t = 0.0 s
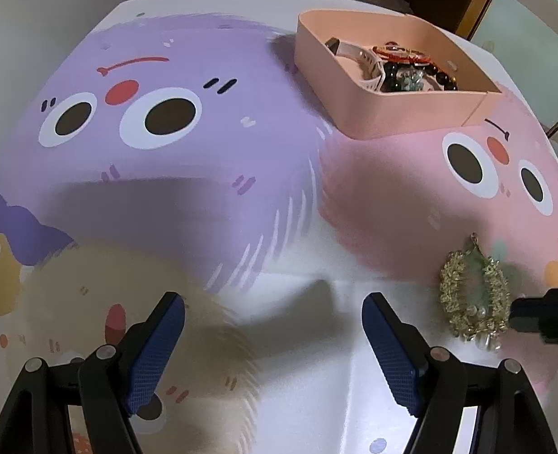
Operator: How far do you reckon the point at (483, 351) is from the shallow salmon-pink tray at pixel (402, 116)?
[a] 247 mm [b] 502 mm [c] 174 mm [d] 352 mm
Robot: [c] 174 mm
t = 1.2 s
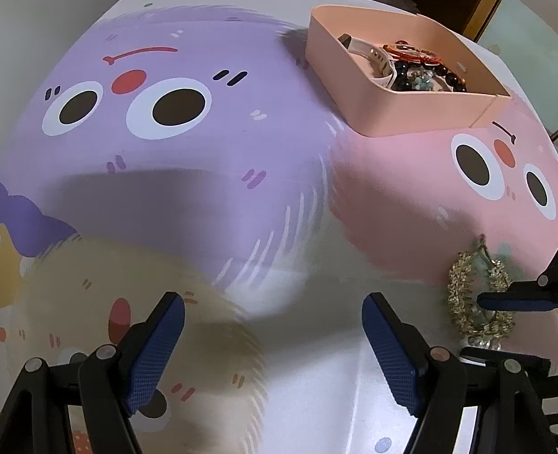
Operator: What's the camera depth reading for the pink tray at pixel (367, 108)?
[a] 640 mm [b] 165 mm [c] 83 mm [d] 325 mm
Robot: [b] 165 mm
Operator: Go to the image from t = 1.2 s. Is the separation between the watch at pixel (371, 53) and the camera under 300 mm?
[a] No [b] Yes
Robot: [b] Yes
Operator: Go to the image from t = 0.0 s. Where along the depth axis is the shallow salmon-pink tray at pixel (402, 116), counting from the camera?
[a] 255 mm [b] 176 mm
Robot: [b] 176 mm
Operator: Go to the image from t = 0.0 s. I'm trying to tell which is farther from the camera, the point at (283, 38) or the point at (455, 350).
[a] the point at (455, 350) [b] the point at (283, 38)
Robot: [b] the point at (283, 38)
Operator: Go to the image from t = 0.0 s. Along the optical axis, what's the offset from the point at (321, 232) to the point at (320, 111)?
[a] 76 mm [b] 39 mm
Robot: [b] 39 mm
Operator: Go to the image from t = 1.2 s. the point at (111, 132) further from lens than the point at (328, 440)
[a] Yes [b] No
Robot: [a] Yes
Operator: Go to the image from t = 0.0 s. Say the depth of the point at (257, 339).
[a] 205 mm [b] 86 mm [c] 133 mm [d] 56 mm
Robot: [c] 133 mm
